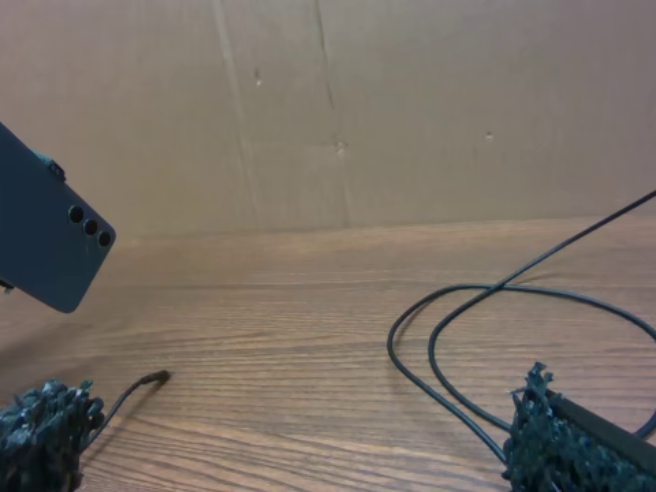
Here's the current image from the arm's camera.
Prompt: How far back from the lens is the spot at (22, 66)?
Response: The depth is 68.5 cm.

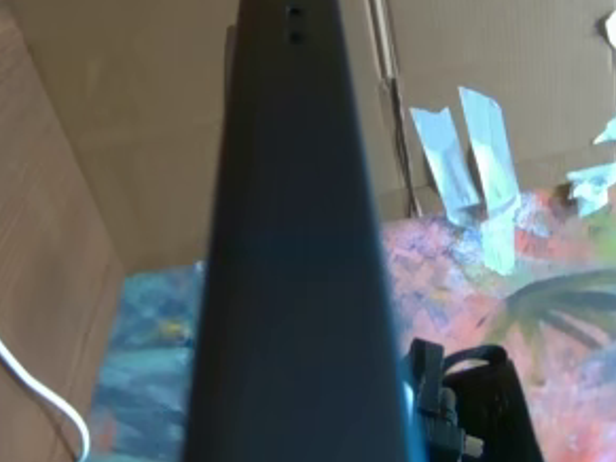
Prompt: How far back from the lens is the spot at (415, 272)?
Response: The depth is 109.6 cm.

